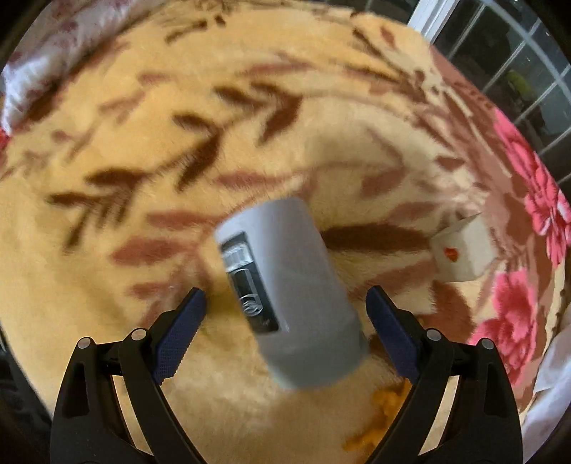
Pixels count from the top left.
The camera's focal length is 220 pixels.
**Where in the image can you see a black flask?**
I can't spot any black flask.

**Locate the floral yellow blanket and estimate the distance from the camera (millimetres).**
x=107, y=250, 104 mm

